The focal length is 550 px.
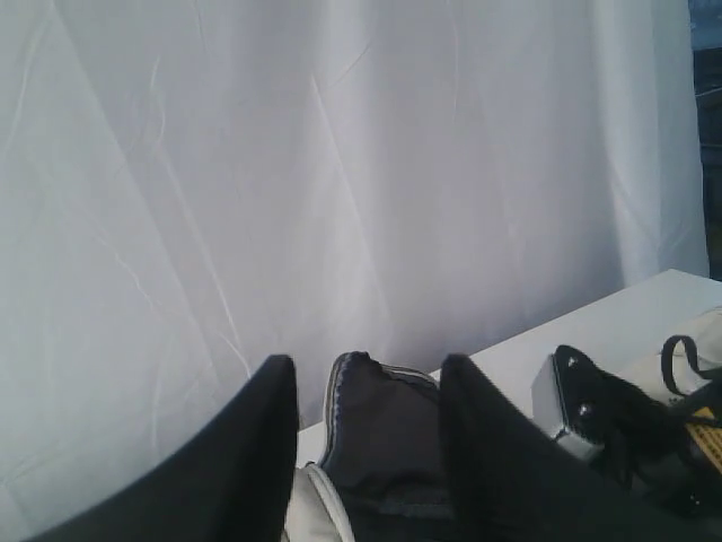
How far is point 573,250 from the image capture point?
0.952m

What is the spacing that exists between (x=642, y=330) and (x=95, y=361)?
740 mm

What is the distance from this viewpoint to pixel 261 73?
69.8 cm

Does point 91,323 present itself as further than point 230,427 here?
Yes

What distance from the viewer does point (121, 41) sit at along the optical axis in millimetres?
633

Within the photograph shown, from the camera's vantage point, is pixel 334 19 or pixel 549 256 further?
pixel 549 256

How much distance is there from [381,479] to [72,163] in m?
0.487

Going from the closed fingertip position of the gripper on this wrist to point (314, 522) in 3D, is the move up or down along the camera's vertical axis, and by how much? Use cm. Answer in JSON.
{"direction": "down", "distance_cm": 13.1}

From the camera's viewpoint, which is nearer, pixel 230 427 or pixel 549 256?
pixel 230 427

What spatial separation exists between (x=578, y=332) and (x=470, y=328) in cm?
16.1

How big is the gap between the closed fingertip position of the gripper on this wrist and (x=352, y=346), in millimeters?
723

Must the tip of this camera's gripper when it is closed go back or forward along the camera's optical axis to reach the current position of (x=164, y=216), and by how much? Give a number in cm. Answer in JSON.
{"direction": "forward", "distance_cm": 57.1}

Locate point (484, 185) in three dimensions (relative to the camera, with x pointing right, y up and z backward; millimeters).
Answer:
(193, 93, -858)

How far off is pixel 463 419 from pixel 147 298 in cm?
67.5

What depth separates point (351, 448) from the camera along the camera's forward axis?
0.456 m

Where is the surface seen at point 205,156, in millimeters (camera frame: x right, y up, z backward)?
(-192, 112, -695)

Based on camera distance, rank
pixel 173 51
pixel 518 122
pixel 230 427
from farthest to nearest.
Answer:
pixel 518 122 → pixel 173 51 → pixel 230 427

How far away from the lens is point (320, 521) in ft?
1.084

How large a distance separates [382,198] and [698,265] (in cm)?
63.6

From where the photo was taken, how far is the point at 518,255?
2.990 feet

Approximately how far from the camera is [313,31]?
0.710 metres

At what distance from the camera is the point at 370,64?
749 millimetres

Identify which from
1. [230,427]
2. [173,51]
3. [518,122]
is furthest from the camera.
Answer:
[518,122]

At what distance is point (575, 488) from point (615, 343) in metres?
0.792

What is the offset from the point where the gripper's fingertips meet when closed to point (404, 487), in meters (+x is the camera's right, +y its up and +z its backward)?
(0.034, -0.158, -0.321)

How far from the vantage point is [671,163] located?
3.130ft

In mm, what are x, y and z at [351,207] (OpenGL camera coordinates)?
(-12, 55, -784)
